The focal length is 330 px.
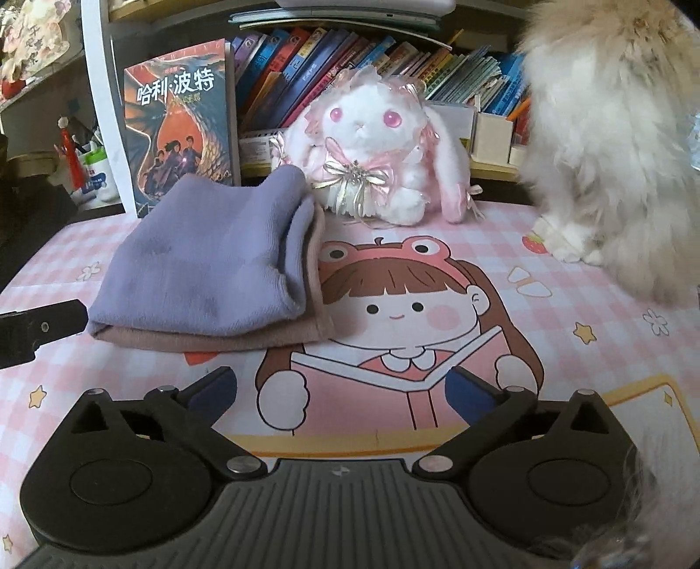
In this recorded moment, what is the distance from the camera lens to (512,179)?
1.355 feet

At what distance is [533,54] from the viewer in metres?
0.197

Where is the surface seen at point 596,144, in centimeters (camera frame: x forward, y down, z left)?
(19.1, -12.5, -21.7)

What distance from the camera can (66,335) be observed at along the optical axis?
12.9 cm

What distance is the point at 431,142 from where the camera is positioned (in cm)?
30.4

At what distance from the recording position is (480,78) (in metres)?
0.378

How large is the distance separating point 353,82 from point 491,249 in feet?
0.767

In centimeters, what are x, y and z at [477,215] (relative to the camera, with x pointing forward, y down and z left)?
(37.9, -9.7, -17.3)

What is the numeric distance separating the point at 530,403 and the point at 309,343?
176 millimetres

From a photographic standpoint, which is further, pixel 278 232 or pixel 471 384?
pixel 278 232

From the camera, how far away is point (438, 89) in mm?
397

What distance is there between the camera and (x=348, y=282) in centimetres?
28.7

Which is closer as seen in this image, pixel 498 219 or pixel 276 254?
pixel 276 254

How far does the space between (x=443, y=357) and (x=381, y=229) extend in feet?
0.587

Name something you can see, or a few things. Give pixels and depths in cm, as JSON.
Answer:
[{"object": "white bunny plush", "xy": [372, 158], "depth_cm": 32.1}]

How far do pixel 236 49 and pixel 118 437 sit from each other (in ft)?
1.646

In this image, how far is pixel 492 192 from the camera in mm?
432

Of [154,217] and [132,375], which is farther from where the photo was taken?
[154,217]
